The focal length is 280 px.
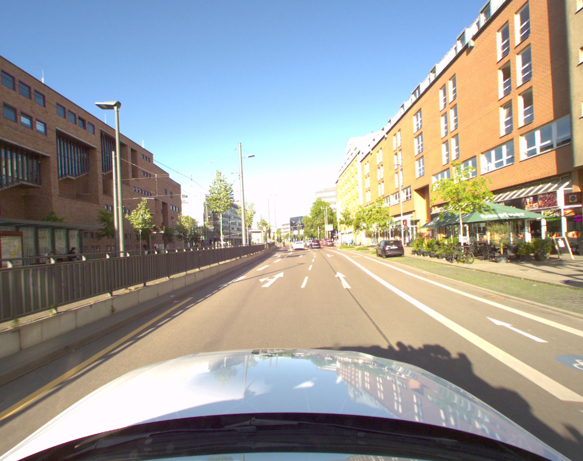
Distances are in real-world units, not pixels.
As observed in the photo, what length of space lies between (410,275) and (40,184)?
134ft

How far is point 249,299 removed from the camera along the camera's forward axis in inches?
316

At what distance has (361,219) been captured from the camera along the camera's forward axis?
39933mm

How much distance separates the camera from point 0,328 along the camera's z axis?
3.48 m

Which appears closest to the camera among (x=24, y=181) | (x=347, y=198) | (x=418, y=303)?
(x=418, y=303)

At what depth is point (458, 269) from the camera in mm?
14572

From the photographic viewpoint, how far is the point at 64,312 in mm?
4636

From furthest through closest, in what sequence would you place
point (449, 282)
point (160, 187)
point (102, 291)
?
point (160, 187) > point (449, 282) > point (102, 291)

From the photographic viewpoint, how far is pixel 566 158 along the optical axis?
57.9 ft

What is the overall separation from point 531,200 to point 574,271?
33.1 ft

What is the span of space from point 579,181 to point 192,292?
21527 millimetres

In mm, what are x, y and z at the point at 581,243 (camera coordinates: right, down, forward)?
(15639, 755, 16471)

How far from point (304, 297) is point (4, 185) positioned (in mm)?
36742

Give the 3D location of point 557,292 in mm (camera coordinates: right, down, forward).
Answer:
(7368, 1719, 8363)

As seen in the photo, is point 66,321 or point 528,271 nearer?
point 66,321

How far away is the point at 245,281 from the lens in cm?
1169

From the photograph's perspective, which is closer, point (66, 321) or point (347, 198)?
point (66, 321)

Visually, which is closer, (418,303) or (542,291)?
(418,303)

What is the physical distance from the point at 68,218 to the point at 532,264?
44907 millimetres

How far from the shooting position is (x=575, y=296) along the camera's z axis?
25.5 feet

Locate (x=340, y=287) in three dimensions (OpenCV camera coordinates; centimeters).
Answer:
(169, 202, 1010)

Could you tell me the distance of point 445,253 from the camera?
18959 mm

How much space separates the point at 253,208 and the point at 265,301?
2298cm
